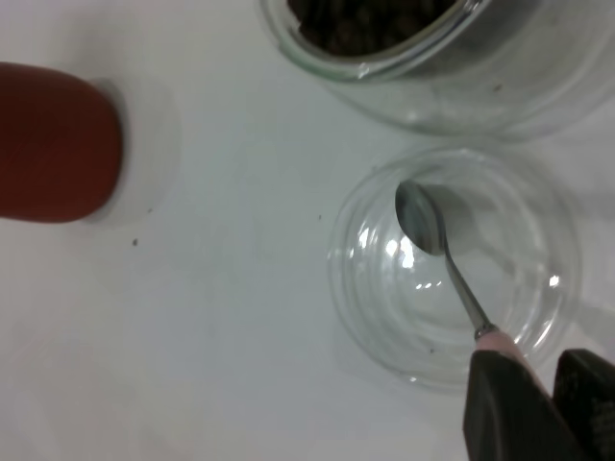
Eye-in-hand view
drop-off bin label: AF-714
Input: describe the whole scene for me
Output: A dark gripper at the bottom right holds a small spoon with a pinkish handle over a round clear dish. Above it is a clear container with dark contents, and a reddish-brown object sits at the left edge. Everything is on a pale surface with a few dark specks.
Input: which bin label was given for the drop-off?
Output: AF-714
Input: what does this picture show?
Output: A gripper holding a small spoon over a clear round dish, with a clear container of dark bits and a reddish-brown object nearby.
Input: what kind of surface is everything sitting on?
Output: a plain white or pale grey surface
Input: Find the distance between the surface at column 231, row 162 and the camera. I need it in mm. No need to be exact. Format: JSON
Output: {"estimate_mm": 290}
